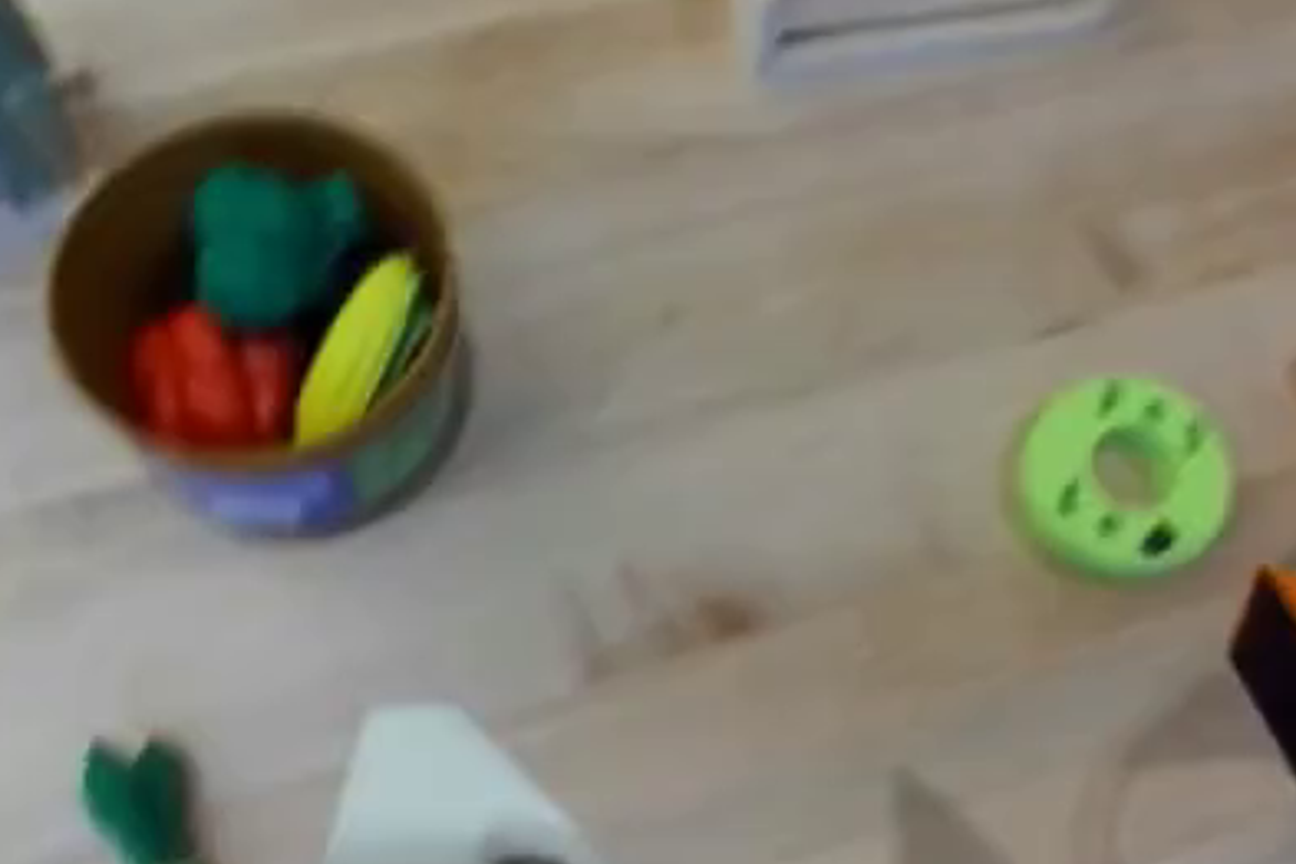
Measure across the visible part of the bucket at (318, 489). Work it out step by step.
Physical span ≈ 15.4 cm
Opposite edges: (226, 120), (288, 535)
Apparent span = √((288 - 226)² + (535 - 120)²) = 420 px
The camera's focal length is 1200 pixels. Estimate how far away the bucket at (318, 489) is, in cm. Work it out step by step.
Depth = focal length × physical span / apparent span = 1200 × 15.4 / 420 = 44.0 cm
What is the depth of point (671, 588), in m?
0.496
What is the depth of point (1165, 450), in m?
0.513
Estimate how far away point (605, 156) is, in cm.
56.0
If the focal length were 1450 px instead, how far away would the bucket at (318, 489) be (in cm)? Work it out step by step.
Depth = focal length × physical span / apparent span = 1450 × 15.4 / 420 = 53.2 cm
